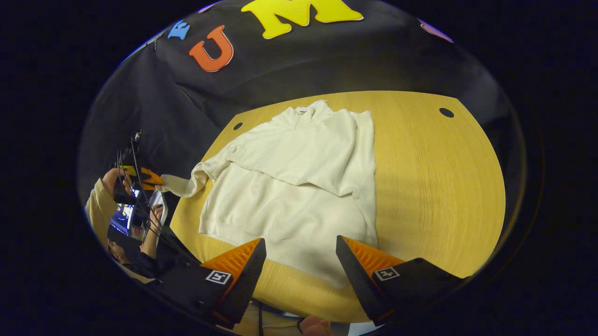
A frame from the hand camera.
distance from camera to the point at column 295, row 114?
511 millimeters
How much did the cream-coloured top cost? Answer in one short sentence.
The photo doesn't show what the top cost, so I can't tell.
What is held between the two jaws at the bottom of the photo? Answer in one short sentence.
The two jaws are open and don't appear to be holding anything.
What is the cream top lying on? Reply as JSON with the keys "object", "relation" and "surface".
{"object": "cream top", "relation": "on", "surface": "light wood table"}
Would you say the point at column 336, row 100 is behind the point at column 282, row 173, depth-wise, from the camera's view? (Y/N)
Y
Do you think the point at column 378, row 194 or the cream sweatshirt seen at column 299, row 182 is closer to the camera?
the point at column 378, row 194
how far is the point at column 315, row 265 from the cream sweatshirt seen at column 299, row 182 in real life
187 millimeters
